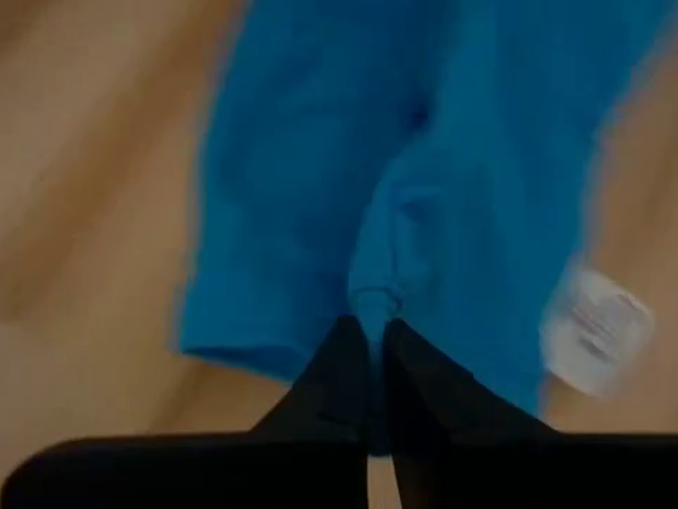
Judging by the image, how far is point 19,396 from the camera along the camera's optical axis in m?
0.164

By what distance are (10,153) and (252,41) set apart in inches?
4.05

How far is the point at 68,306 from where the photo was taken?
6.72 inches

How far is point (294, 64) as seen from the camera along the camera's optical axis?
18.2 centimetres

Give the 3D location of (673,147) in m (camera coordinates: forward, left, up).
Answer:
(0.216, -0.160, 0.051)

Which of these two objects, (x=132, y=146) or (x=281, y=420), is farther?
(x=132, y=146)

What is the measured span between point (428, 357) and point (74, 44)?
19.0 cm

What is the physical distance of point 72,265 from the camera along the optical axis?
0.173 metres

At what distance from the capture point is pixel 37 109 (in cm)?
17.8

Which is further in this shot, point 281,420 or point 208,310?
point 208,310

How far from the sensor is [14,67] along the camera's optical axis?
179 mm

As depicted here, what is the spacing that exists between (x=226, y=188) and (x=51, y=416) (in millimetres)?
105

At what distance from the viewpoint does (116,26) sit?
187 mm

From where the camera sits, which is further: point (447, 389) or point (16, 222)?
point (16, 222)

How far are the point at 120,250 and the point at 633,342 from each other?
220 mm

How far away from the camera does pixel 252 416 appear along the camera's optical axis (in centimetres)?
17.4

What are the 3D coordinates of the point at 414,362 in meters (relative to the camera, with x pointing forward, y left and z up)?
(0.079, -0.013, -0.019)
